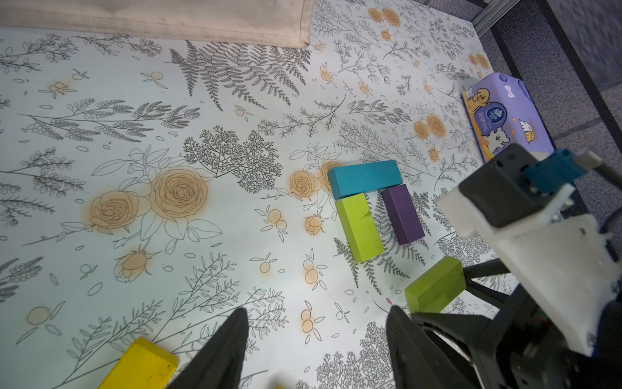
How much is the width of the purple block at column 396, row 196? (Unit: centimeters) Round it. About 3 centimeters, judging by the image.
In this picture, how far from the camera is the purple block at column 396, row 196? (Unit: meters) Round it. I'd estimate 0.25 meters.
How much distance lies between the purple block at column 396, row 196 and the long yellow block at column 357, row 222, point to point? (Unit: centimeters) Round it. Around 6 centimeters.
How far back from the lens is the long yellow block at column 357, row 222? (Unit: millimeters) Close to 216 millimeters.
